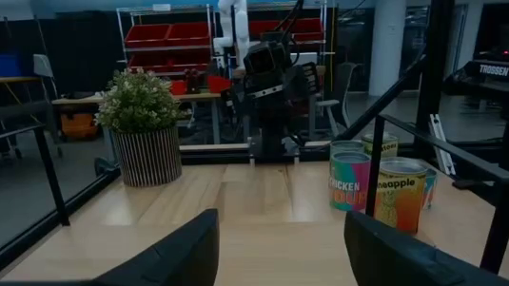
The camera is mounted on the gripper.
how far do the fingers have to go forward to get to the can at (401, 181)
Measure in m. Answer in a sentence. Answer: The can at (401, 181) is 0.278m ahead.
What's the sideways correction so the jaws line up with the can at (401, 181)? Measure in m. Tell me briefly. Answer: Maybe 0.173m to the right.
